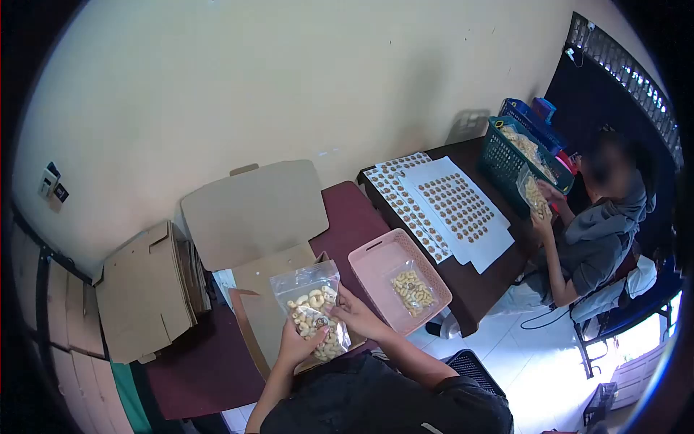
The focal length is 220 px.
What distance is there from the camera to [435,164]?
107.9 cm

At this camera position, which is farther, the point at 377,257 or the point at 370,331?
the point at 377,257

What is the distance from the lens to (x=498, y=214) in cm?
93.2

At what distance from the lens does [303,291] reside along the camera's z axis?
40.3 centimetres

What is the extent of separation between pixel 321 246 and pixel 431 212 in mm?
469

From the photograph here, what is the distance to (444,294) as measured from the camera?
663 mm

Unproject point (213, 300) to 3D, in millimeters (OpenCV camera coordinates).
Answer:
(-486, 284, 639)

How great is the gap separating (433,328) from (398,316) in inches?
36.56

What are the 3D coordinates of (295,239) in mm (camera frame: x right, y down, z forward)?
(-193, 65, 754)

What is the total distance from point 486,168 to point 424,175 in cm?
39.8

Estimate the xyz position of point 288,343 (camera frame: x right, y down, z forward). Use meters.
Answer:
(-0.122, 0.238, 0.372)

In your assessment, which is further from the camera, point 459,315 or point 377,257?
point 377,257

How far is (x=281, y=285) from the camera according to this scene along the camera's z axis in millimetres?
390

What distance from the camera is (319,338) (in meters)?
0.387

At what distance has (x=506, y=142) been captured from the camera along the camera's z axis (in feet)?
2.737

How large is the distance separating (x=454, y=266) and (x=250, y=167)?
0.800 metres

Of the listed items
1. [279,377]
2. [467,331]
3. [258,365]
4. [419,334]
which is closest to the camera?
[279,377]

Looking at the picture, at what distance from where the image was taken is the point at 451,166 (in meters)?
1.088

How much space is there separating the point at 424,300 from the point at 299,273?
0.462 metres

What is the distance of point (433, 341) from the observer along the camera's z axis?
4.443ft

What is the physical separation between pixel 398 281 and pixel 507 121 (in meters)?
1.164

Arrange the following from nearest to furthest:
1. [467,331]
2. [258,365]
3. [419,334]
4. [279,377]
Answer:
1. [279,377]
2. [258,365]
3. [467,331]
4. [419,334]
